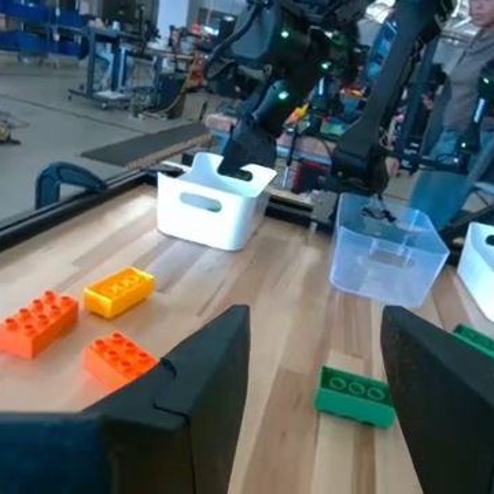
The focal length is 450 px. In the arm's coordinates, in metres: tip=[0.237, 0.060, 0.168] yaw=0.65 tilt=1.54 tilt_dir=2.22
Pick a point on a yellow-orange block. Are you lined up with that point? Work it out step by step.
Yellow-orange block: at (120, 290)
Going straight down, the gripper lands: below the image
Offset right in the image ≈ -0.137 m
Offset up in the image ≈ 0.280 m
Image right, in the arm's axes = (cos(yaw), sin(yaw)) = (cos(0.65), sin(0.65)) = (0.796, 0.605)
Image up, in the arm's axes = (-sin(yaw), cos(yaw)) = (-0.605, 0.796)
Move = offset right × image right + offset up × image up = -0.137 × (0.796, 0.605) + 0.280 × (-0.605, 0.796) = (-0.278, 0.140) m
New position = tip + move = (0.237, 0.060) + (-0.278, 0.140) = (-0.041, 0.200) m
Distance to move = √((-0.278)² + 0.140²) = 0.311 m
Lined up (within 0.02 m)? 0.311 ≥ 0.02, so no
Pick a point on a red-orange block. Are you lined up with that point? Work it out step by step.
Red-orange block: at (40, 323)
Going straight down, the gripper lands: below the image
Offset right in the image ≈ -0.175 m
Offset up in the image ≈ 0.209 m
Image right, in the arm's axes = (cos(yaw), sin(yaw)) = (cos(0.65), sin(0.65)) = (0.796, 0.605)
Image up, in the arm's axes = (-sin(yaw), cos(yaw)) = (-0.605, 0.796)
Move = offset right × image right + offset up × image up = -0.175 × (0.796, 0.605) + 0.209 × (-0.605, 0.796) = (-0.266, 0.060) m
New position = tip + move = (0.237, 0.060) + (-0.266, 0.060) = (-0.029, 0.120) m
Distance to move = √((-0.266)² + 0.060²) = 0.273 m
Lined up (within 0.02 m)? 0.273 ≥ 0.02, so no
